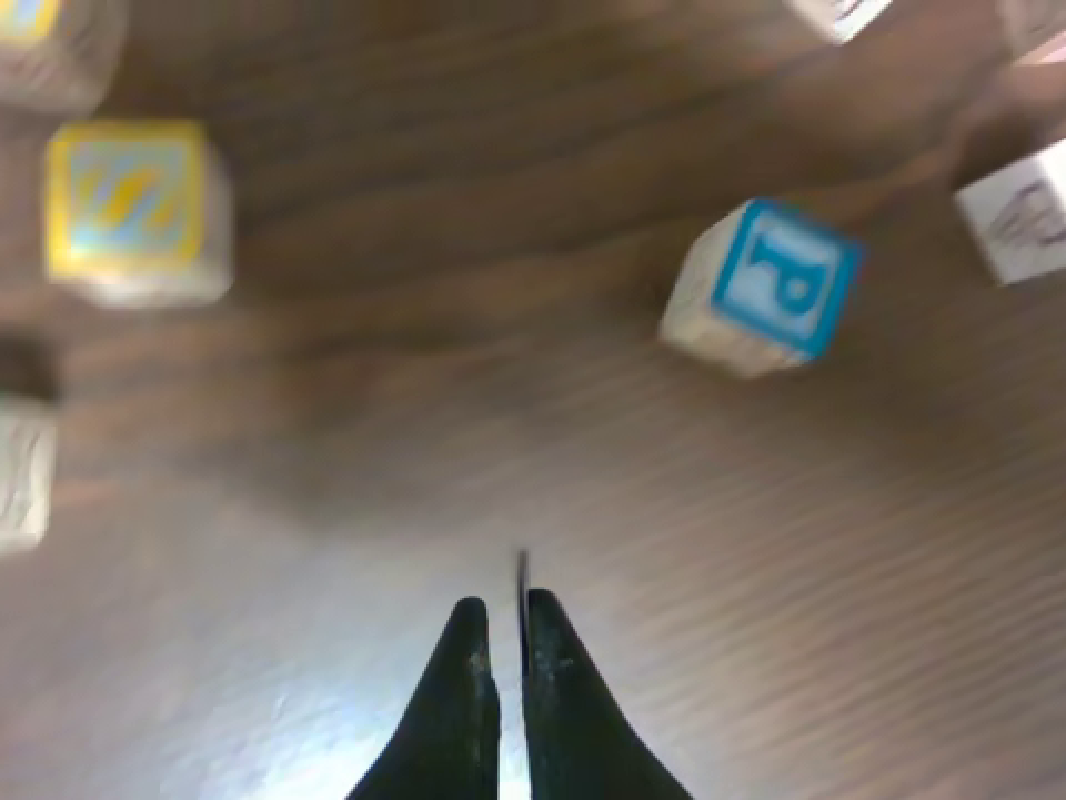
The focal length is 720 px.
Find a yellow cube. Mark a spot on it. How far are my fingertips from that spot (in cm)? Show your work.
Where the fingertips would meet: at (489, 661), depth ~ 9.5 cm
Yellow cube: at (138, 187), depth ~ 15.0 cm
Forward = object depth - fingertip depth = 15.0 - 9.5 = 5.5 cm
Right of the fingertips ~ -7.4 cm
Down from the fingertips ~ -7.9 cm
Distance = sqrt(forward**2 + right**2 + down**2) = sqrt(5.5**2 + (-7.4)**2 + (-7.9)**2) = 12.1 cm
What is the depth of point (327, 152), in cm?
18.7
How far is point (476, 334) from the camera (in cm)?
18.7
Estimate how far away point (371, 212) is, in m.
0.187
